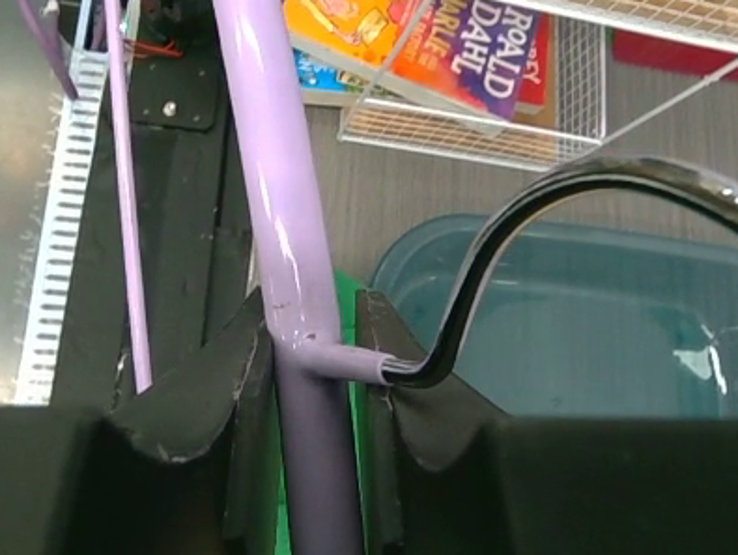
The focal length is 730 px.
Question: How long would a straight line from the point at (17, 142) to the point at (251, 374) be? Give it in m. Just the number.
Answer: 0.523

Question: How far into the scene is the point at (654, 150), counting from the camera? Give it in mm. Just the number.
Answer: 673

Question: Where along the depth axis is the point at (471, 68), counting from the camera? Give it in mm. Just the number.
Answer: 561

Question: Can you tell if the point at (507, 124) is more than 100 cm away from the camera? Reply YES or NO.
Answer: NO.

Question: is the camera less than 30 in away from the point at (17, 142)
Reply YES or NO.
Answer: YES.

